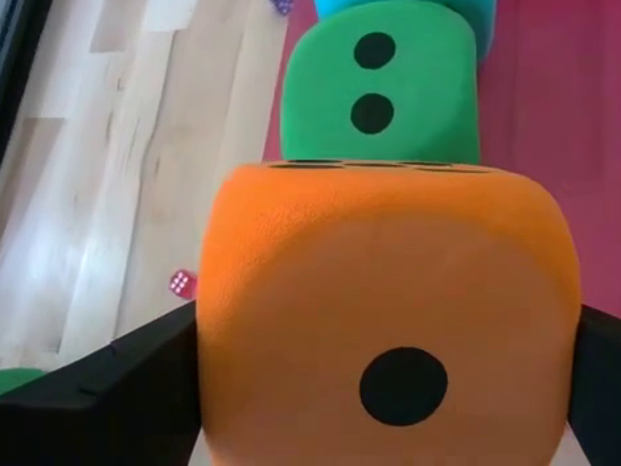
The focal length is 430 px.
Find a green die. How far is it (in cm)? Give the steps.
Pixel: (379, 98)
Edge pixels: (285, 78), (475, 82)
Size in the image = √((475 - 285)² + (82 - 78)²) = 190 px
Actual size ≈ 7.4 cm
Depth = focal length × actual size / size in the image = 430 × 7.4 / 190 = 16.7 cm
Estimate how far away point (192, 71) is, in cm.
29.3
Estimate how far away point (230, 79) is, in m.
0.28
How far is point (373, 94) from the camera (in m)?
0.16
